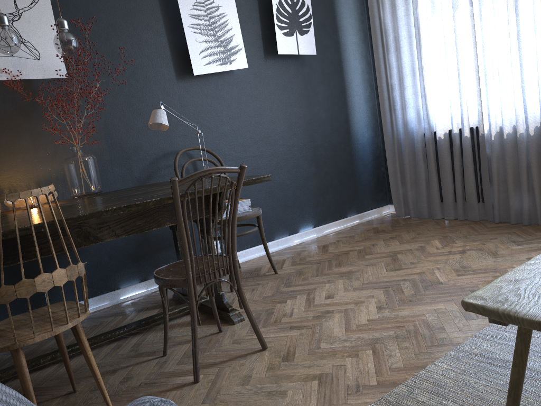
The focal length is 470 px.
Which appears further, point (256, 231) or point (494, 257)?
point (256, 231)

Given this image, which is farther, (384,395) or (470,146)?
(470,146)

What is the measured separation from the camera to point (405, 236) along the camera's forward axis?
142 inches

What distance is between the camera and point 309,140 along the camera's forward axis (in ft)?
13.1

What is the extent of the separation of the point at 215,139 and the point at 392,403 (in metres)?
2.40

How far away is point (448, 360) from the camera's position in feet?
5.59

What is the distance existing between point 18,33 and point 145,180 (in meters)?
1.10

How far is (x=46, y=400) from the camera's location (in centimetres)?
188

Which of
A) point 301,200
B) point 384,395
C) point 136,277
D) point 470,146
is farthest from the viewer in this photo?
point 301,200

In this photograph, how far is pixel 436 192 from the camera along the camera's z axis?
3.96m

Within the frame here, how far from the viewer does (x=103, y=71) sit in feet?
9.74

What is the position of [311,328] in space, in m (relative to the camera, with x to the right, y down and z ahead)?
(0.19, 0.55, 2.17)

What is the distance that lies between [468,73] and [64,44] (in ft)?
9.30

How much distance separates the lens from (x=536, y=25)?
3.05 metres

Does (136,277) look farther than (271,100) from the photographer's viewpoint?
No

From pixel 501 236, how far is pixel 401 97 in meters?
1.49

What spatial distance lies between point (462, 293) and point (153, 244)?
1.97 meters

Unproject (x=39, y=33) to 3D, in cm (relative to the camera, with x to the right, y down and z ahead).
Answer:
(-131, -100, 266)

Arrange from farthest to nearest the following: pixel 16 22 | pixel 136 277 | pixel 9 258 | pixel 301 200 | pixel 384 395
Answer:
pixel 301 200, pixel 136 277, pixel 16 22, pixel 9 258, pixel 384 395

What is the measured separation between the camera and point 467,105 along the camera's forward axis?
3603 millimetres

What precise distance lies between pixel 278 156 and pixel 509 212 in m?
1.81

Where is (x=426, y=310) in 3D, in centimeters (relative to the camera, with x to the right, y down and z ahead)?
(73, 46, 218)

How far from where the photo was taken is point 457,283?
2454mm
